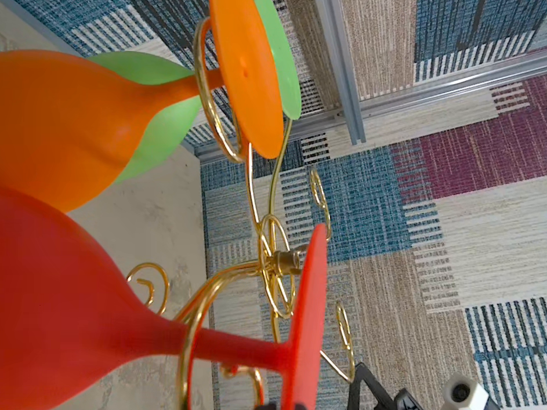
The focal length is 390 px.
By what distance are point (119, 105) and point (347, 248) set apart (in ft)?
2.27

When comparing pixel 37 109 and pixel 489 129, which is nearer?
pixel 37 109

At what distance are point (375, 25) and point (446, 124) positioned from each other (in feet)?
0.94

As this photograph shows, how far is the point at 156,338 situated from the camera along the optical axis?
0.357ft

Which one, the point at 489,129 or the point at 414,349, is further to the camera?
the point at 489,129

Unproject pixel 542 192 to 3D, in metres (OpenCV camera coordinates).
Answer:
(0.503, -0.023, 0.720)

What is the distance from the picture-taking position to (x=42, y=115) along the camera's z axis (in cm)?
16.0

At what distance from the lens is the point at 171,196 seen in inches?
30.41

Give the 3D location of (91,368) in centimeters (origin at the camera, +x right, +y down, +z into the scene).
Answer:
(-5.0, 4.2, 10.9)

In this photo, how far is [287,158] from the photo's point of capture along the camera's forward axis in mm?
912

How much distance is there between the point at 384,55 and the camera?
2.346 feet

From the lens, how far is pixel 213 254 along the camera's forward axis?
0.91 m

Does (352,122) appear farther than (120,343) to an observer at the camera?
Yes

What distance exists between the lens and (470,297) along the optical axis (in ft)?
2.35

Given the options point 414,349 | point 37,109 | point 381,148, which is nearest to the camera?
point 37,109

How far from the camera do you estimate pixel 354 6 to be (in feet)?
1.97

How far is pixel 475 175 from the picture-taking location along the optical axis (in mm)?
766

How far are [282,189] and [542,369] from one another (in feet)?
1.90

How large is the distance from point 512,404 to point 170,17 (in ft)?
2.67

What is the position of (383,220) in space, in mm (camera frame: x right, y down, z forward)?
(228, 28, 805)

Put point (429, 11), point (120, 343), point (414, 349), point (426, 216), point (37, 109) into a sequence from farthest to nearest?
1. point (426, 216)
2. point (414, 349)
3. point (429, 11)
4. point (37, 109)
5. point (120, 343)

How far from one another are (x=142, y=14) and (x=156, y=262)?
371mm

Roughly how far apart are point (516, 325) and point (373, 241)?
28.4 centimetres
